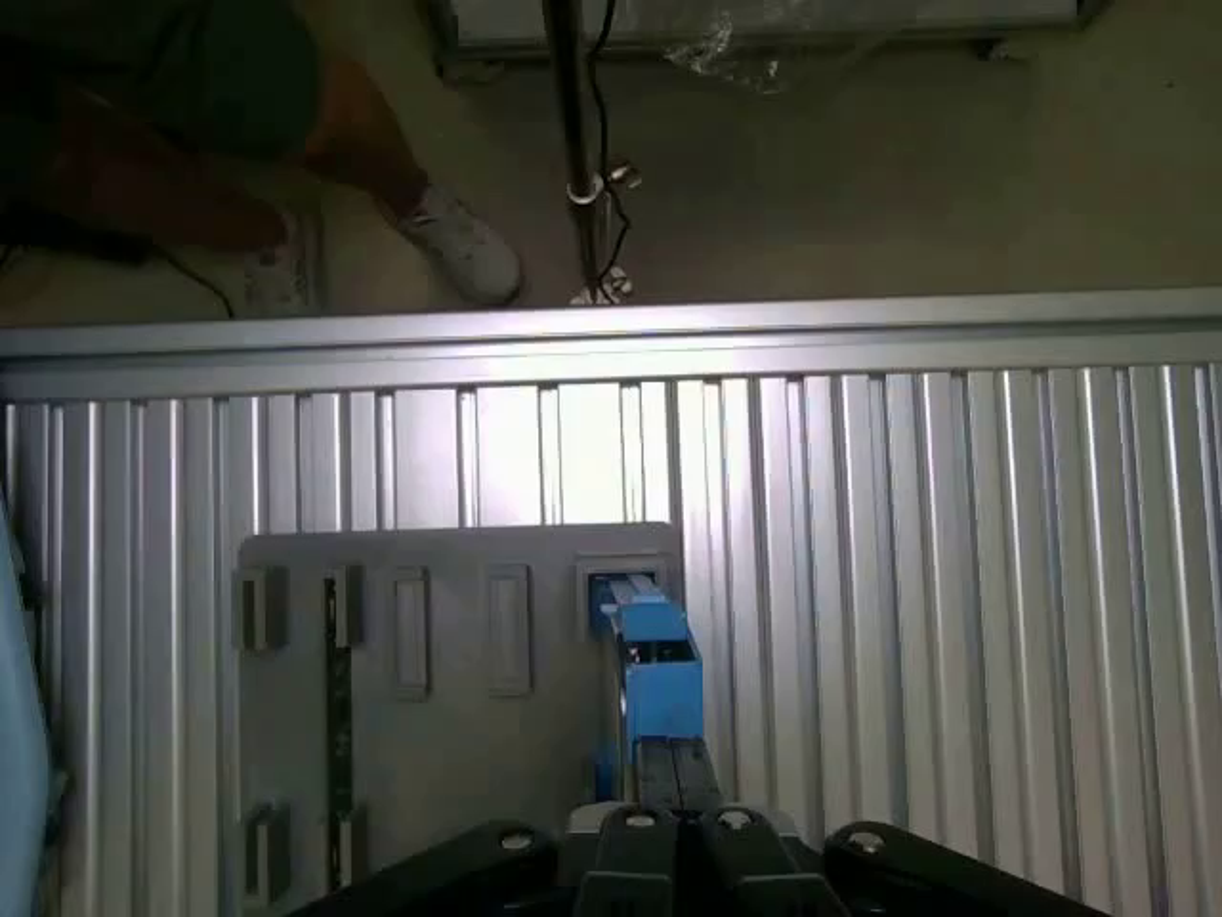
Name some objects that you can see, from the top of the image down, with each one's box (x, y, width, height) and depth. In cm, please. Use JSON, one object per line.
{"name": "white shoe", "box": [388, 185, 133, 121], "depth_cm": 113.2}
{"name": "white shoe", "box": [242, 208, 81, 111], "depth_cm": 111.6}
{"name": "gray fixture plate", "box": [235, 523, 445, 390], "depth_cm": 34.1}

